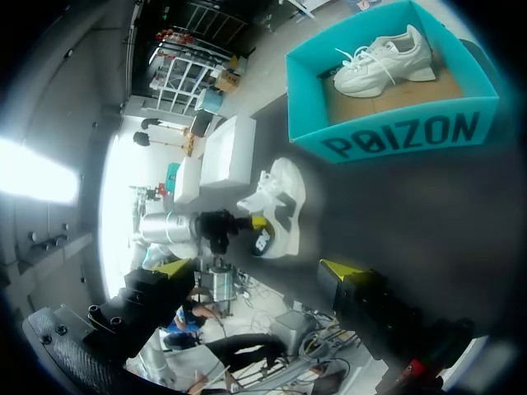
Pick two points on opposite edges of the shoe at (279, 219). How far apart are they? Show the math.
Real size ~ 24.4 cm
Edge pixels: (263, 172), (291, 254)
Apparent size = sqrt((291 - 263)**2 + (254 - 172)**2) = 87 px
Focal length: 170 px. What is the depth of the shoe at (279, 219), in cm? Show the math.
Distance from the camera = focal length * real size / apparent size = 170 * 24.4 / 87 = 47.7 cm
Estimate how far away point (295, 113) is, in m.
0.328
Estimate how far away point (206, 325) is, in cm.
305.2
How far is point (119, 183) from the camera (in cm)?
344.4
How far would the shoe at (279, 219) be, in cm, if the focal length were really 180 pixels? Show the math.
Distance from the camera = focal length * real size / apparent size = 180 * 24.4 / 87 = 50.5 cm
